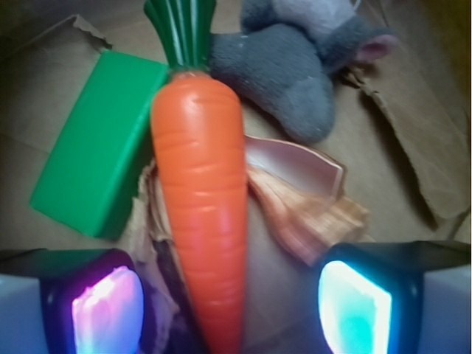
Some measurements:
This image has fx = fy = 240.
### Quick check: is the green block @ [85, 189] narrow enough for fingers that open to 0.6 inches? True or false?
False.

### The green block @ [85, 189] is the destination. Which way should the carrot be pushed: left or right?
left

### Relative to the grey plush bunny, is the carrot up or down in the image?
down

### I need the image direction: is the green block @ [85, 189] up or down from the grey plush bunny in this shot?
down

